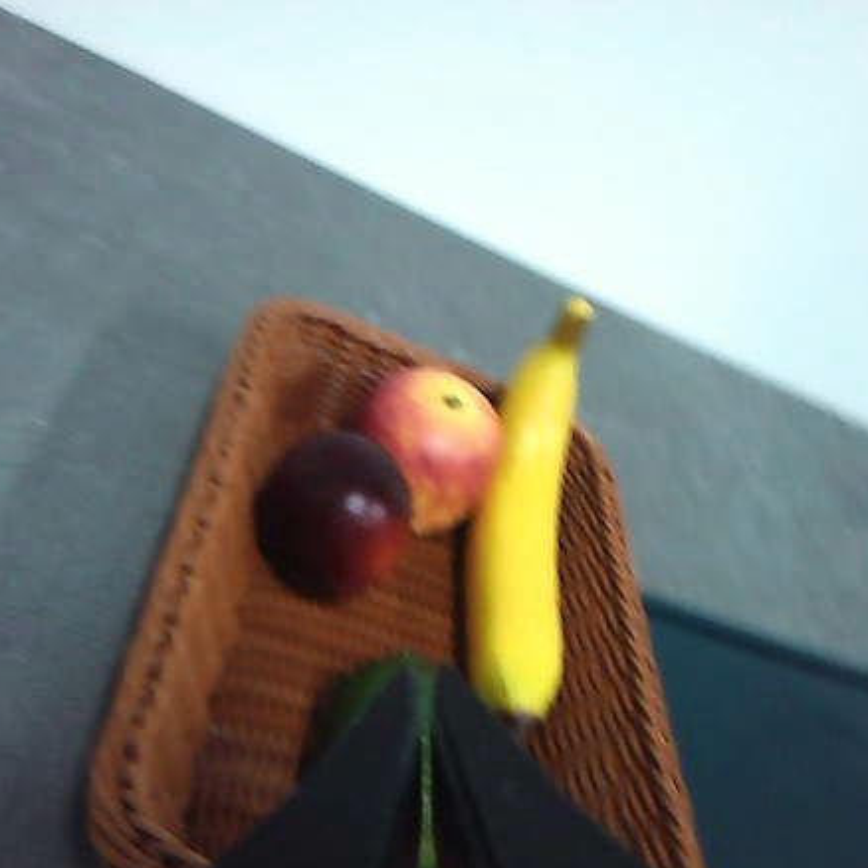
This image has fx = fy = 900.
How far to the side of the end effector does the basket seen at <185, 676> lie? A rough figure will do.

left by 8 centimeters

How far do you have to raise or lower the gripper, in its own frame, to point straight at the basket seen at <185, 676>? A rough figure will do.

down by 9 centimeters

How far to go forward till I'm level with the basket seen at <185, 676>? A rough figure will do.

about 14 centimeters

